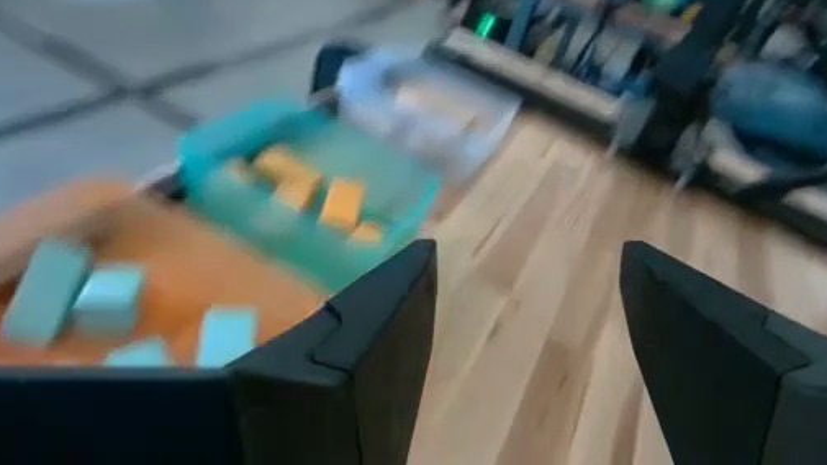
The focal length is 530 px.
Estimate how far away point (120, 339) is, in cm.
33.0
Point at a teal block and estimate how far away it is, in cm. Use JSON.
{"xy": [58, 266], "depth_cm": 31.8}
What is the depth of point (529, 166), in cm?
66.5
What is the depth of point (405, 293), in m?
0.08
